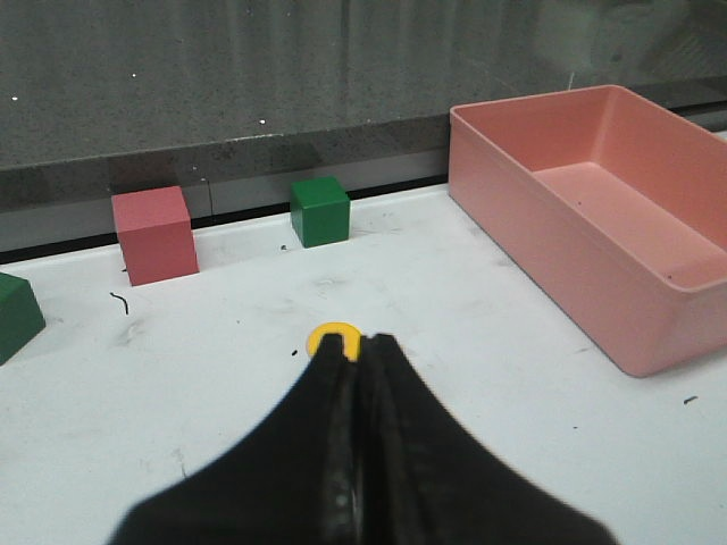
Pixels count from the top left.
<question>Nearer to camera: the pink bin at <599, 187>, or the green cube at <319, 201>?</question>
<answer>the green cube</answer>
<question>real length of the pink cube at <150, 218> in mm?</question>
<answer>81 mm</answer>
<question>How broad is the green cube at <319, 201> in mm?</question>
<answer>63 mm</answer>
